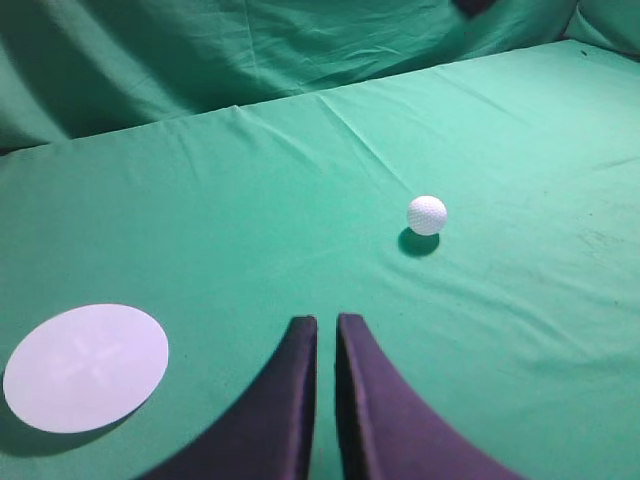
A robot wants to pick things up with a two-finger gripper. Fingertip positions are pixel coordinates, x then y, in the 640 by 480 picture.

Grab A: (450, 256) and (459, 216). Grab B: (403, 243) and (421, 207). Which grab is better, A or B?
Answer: B

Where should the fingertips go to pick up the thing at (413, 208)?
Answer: [[385, 221], [465, 237]]

